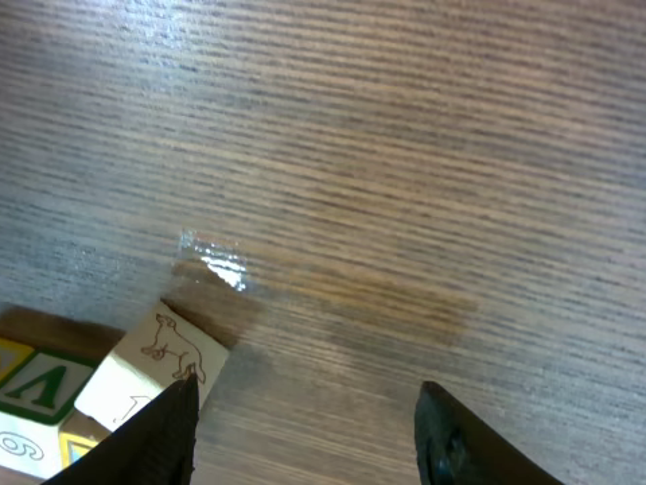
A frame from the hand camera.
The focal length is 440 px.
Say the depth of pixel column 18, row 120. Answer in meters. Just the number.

0.124

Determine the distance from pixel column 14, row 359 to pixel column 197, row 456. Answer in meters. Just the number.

0.080

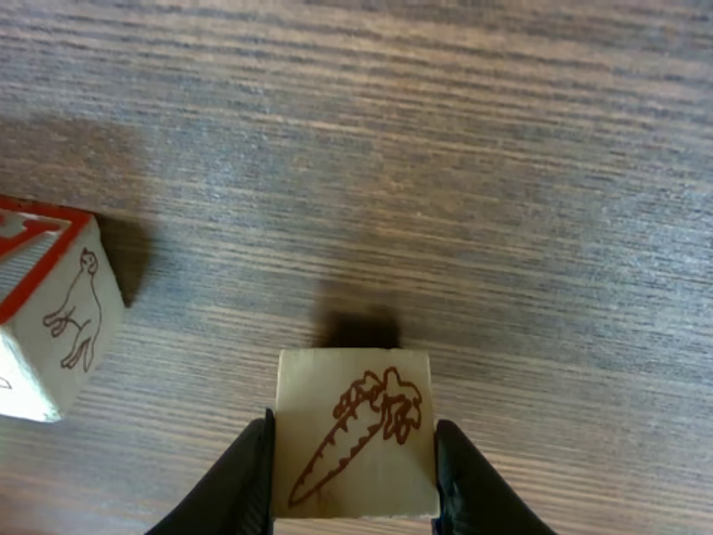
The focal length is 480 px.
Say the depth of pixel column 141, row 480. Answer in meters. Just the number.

0.192

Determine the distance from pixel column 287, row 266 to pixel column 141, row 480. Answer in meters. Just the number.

0.147

